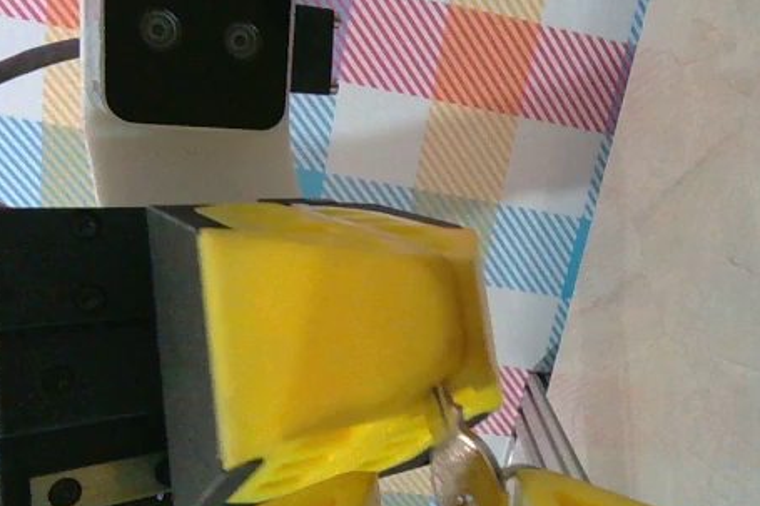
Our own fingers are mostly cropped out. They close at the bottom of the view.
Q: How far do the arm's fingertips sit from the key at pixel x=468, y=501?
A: 6 mm
